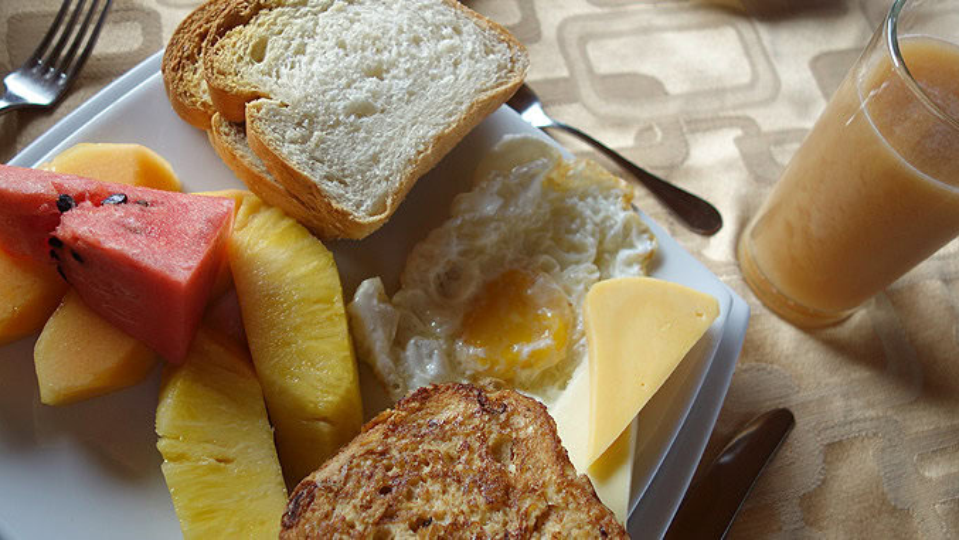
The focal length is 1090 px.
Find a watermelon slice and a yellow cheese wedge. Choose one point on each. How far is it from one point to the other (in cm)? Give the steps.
Watermelon slice: at (111, 244), depth ~ 35.8 cm
Yellow cheese wedge: at (636, 347), depth ~ 39.1 cm
Difference across the image ~ 18.2 cm
Depth difference = 39.1 - 35.8 = 3.3 cm
Distance = sqrt(difference across the image**2 + depth difference**2) = sqrt(18.2**2 + 3.3**2) = 18.5 cm
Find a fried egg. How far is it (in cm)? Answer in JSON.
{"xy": [503, 275], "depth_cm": 42.8}
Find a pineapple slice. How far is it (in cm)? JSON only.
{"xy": [295, 335], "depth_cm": 38.0}
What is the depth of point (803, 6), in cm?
58.5
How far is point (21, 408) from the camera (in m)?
0.379
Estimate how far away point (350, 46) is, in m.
0.442
